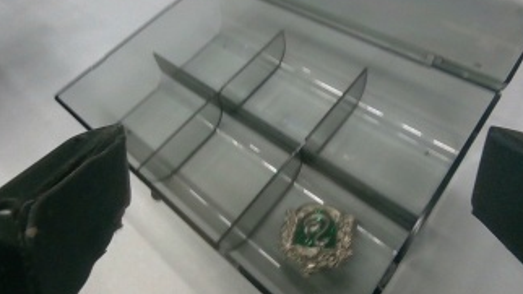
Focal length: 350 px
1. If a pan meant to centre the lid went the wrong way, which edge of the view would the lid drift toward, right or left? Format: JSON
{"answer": "right"}
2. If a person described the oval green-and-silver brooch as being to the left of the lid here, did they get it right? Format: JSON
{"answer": "yes"}
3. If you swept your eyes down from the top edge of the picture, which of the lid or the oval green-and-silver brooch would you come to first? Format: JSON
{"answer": "the lid"}
